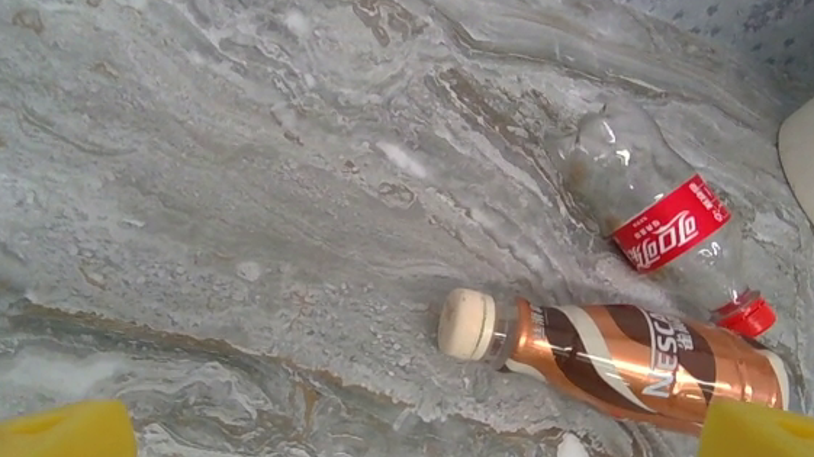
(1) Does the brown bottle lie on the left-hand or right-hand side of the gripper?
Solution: right
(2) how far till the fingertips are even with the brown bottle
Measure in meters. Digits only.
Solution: 0.132
